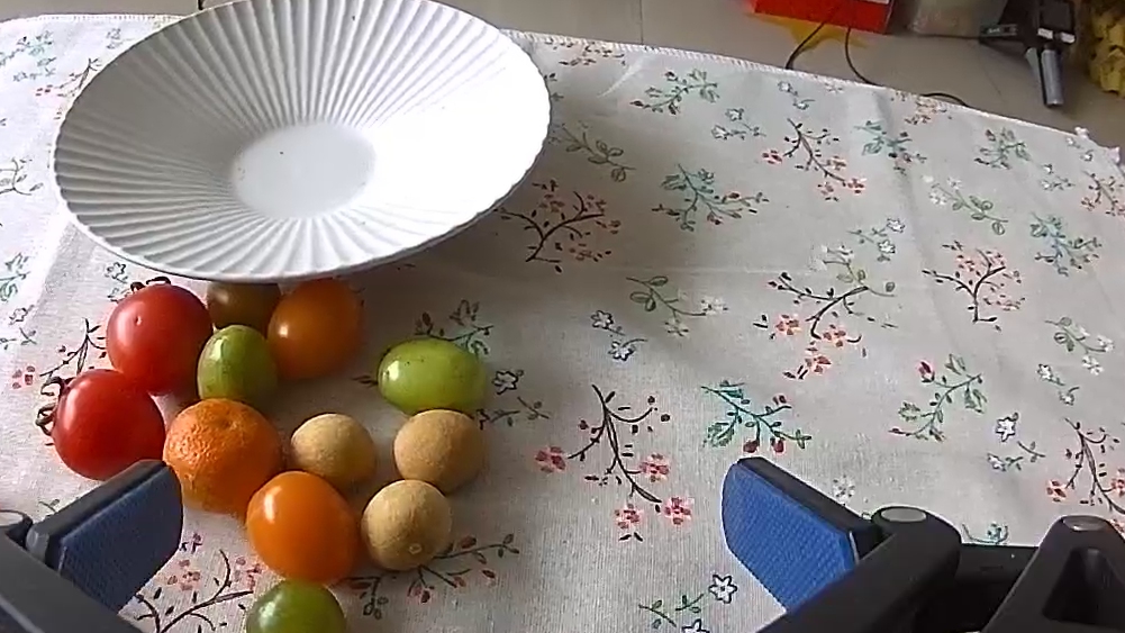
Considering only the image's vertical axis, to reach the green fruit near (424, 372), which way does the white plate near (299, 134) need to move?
down
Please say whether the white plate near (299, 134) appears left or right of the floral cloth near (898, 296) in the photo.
left
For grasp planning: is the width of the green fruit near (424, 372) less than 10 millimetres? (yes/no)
no
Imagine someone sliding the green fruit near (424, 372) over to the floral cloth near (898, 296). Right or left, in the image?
right
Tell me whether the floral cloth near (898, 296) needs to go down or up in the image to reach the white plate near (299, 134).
up
